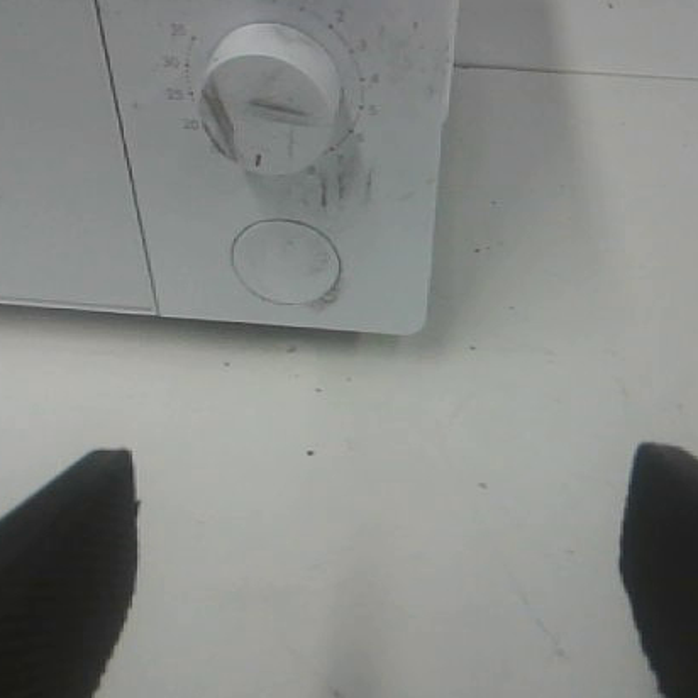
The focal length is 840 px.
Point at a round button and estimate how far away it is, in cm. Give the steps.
Pixel: (285, 261)
Edges: (234, 262), (339, 262)
Size in pixels = 339 - 234 = 105 px
True size ≈ 3.5 cm
Depth = focal length × true size / size in pixels = 840 × 3.5 / 105 = 28.0 cm
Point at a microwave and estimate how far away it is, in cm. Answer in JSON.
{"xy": [168, 116], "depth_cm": 24.3}
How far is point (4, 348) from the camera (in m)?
0.305
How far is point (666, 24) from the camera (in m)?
0.548
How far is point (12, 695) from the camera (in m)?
0.082
